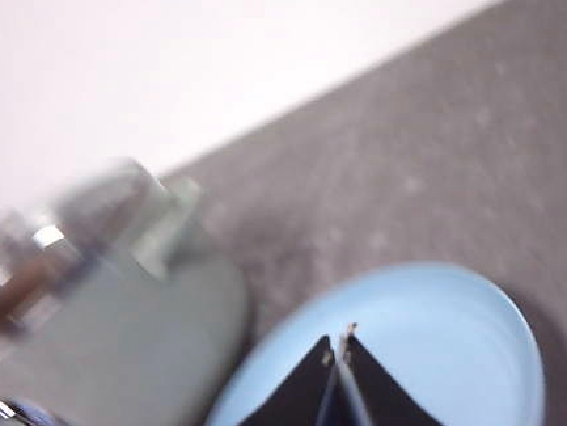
The surface at x=274, y=3 sits 76.0 cm from the camera.
The z-distance from the camera to the surface at x=236, y=21 is 78.9 cm.
Of the surface at x=75, y=346 and the surface at x=266, y=152, the one farther from the camera is the surface at x=266, y=152.
Comparing the surface at x=434, y=376 with the surface at x=508, y=102, the object at greater depth is the surface at x=508, y=102.
